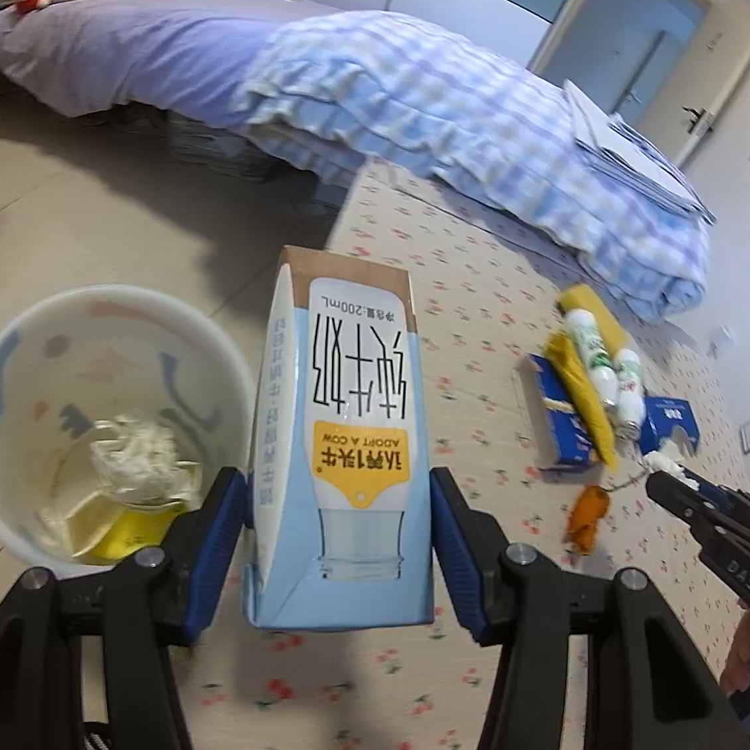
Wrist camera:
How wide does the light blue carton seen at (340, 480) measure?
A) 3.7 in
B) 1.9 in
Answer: B)
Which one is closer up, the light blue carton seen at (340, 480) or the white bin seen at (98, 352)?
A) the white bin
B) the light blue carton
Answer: B)
